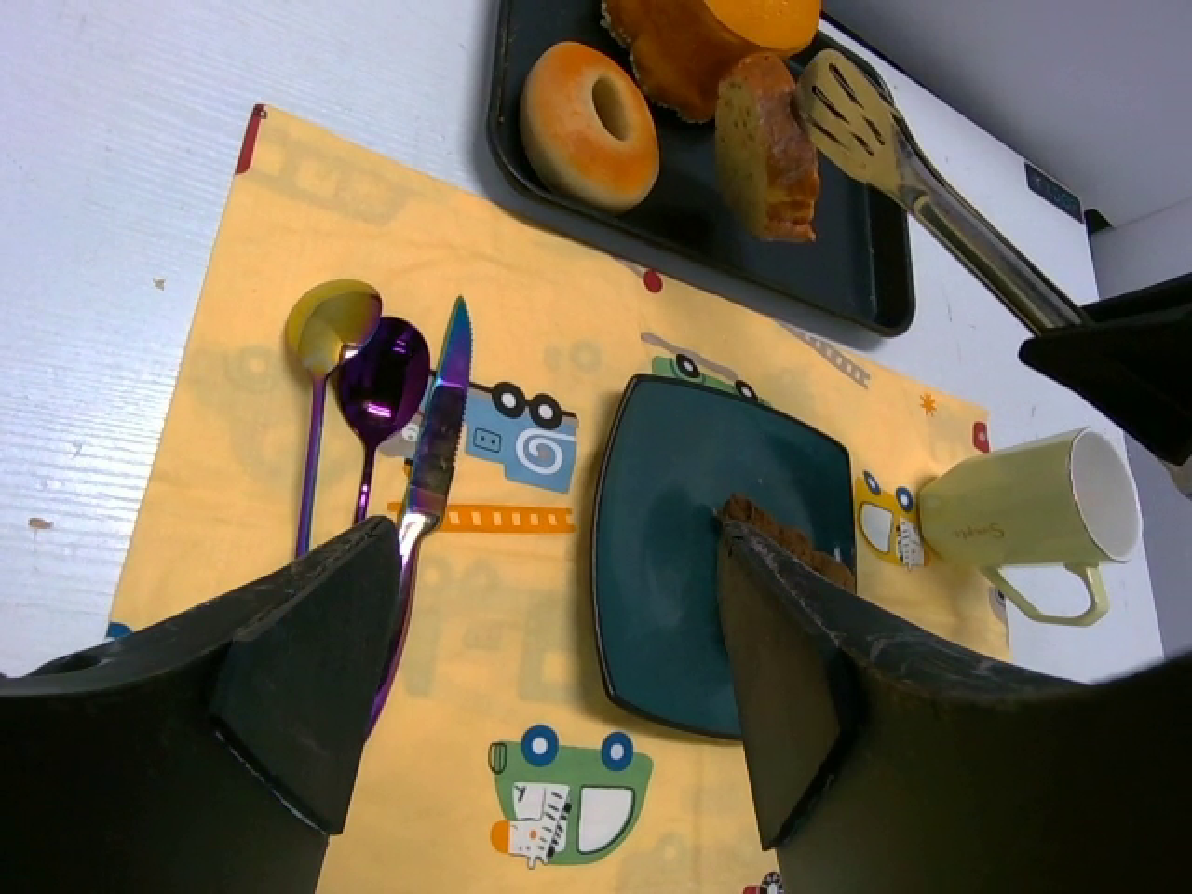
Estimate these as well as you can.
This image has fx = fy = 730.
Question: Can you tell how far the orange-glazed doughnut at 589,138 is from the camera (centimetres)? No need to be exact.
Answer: 38 cm

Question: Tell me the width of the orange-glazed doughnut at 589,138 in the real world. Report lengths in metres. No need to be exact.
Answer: 0.08 m

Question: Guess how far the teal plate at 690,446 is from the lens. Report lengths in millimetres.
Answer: 398 mm

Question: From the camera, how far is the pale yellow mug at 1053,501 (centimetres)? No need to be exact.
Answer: 42 cm

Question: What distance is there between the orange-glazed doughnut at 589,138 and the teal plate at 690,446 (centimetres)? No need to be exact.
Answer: 17 cm

